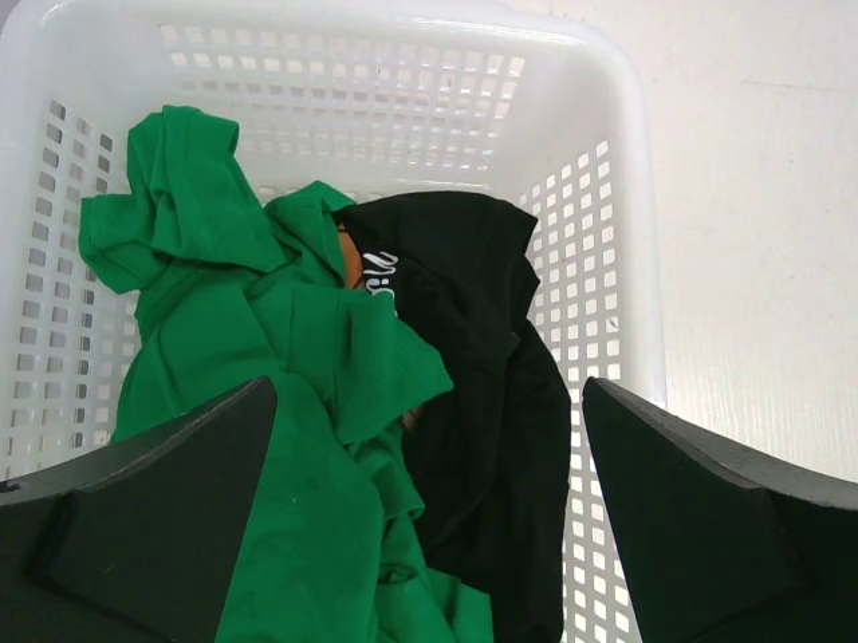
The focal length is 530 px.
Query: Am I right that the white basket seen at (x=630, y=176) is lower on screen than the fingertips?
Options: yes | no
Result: no
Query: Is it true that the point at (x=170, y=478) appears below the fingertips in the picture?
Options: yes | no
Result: yes
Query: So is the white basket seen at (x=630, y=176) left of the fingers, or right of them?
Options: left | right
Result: right
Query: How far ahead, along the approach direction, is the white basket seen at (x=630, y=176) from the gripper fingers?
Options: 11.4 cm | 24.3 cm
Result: 11.4 cm
